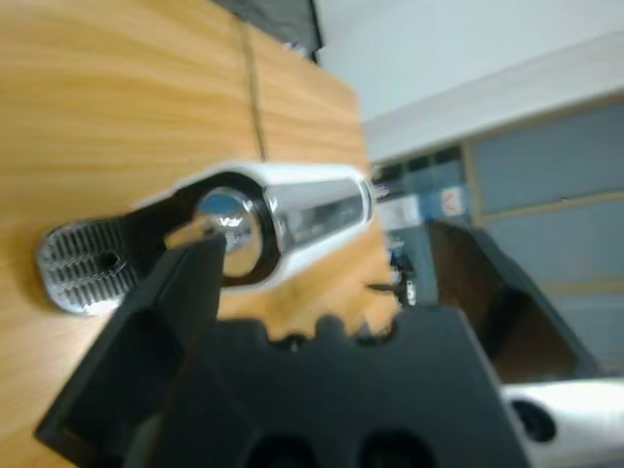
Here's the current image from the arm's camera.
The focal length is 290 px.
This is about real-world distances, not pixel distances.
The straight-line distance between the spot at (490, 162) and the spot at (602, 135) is 2.2 ft.
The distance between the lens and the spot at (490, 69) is 6.0 ft.
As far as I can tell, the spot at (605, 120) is 5.9 ft from the camera.
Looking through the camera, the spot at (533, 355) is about 0.2 ft away.
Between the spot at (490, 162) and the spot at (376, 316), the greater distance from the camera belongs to the spot at (490, 162).
